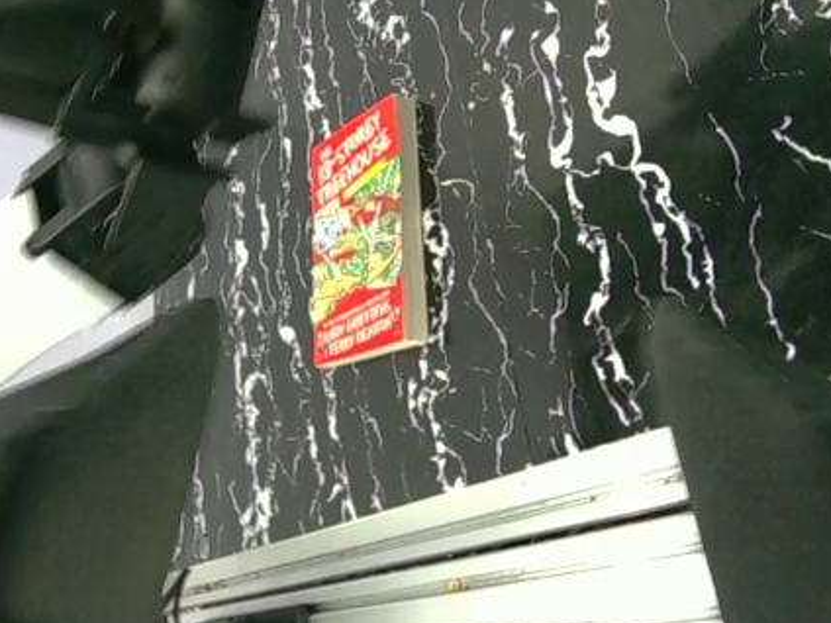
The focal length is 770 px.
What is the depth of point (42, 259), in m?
0.33
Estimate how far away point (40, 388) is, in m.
0.10
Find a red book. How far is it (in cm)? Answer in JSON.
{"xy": [367, 306], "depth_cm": 58.8}
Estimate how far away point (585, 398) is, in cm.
44.3
